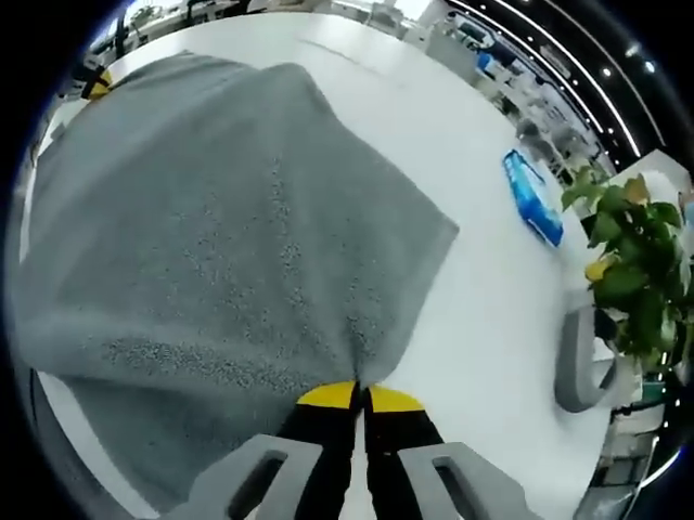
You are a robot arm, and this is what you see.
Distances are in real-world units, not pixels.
The point at (502, 287) is how far from the point at (514, 267)?
=> Around 0.033 m
Work out how far the point at (278, 325) is from the camera's viewpoint.
=> Around 0.104 m
Is the point at (502, 287) or the point at (245, 419) the nearer one?
=> The point at (245, 419)
How far does the point at (193, 376) lie from the point of view of this shot?
=> Around 0.078 m
I'm wondering how far the point at (245, 419) is from the point at (193, 376).
=> Around 0.031 m
what is distance of the point at (346, 295) to the camera
=> Around 0.123 m
